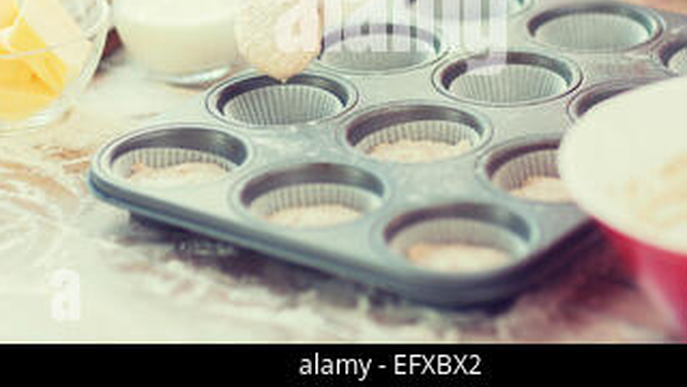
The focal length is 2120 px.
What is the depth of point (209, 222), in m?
0.959
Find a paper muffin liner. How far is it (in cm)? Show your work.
Position in the image: (312, 194)
Endpoints: (241, 198), (383, 192)
Span in pixels = sqrt((383 - 241)^2 + (198 - 192)^2) = 142 px
Real span: about 6.7 cm
Distance from the camera = focal length * real span / span in pixels = 2120 * 6.7 / 142 = 100.0 cm
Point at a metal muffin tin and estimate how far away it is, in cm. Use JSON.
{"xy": [419, 106], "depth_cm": 104.9}
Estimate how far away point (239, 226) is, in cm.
94.8
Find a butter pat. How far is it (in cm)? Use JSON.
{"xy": [48, 33], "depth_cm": 108.3}
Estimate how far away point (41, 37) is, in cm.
107.7
